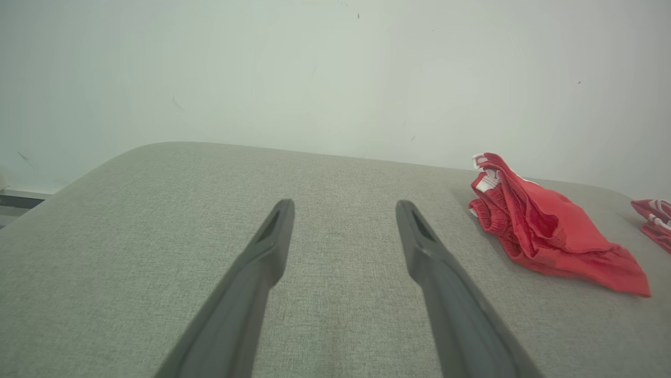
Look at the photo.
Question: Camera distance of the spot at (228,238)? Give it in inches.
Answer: Depth: 10.1 inches.

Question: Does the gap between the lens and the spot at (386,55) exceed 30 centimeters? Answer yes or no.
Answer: Yes

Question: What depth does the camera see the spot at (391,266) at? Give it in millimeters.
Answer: Approximately 248 millimeters.

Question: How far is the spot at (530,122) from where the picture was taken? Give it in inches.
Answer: Somewhere near 26.0 inches.

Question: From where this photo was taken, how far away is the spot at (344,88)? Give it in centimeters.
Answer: 60.6 centimeters or so.

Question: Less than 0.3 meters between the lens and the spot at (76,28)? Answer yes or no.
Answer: No

